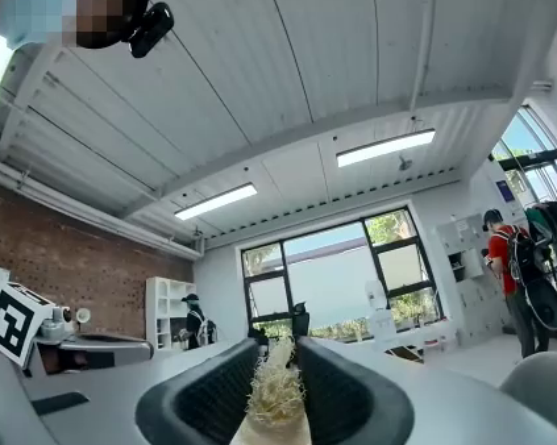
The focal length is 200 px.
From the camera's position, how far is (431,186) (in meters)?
3.23

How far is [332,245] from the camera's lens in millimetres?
3793

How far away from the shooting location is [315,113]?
198.8cm

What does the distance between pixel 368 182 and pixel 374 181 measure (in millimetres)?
129

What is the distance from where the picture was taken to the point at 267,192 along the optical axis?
3.17 meters

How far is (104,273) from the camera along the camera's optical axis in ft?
7.62

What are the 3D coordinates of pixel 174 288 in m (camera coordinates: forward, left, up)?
(3.263, 1.906, -1.190)

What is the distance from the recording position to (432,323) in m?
2.56

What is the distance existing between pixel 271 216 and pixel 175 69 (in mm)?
2909

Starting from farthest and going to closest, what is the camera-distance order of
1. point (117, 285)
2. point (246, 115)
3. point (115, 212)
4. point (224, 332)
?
point (224, 332) → point (115, 212) → point (117, 285) → point (246, 115)

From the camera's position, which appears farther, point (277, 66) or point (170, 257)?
point (170, 257)

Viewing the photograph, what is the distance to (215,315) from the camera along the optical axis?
3761mm

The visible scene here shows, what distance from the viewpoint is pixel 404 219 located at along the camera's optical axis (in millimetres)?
3511

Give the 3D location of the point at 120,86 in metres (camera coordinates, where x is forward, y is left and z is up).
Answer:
(1.281, 1.348, 1.208)

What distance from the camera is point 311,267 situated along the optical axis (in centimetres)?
375.7

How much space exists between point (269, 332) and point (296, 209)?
246.3 centimetres

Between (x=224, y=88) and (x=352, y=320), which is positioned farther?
(x=352, y=320)

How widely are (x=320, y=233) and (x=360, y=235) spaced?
2.556 feet

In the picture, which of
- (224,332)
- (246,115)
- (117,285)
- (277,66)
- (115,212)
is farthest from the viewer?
(224,332)

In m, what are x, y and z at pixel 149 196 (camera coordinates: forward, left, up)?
(2.488, 1.784, 0.382)

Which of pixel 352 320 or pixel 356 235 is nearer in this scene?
pixel 352 320

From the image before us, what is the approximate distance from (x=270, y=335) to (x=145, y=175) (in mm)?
3444

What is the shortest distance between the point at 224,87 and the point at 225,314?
3782 mm
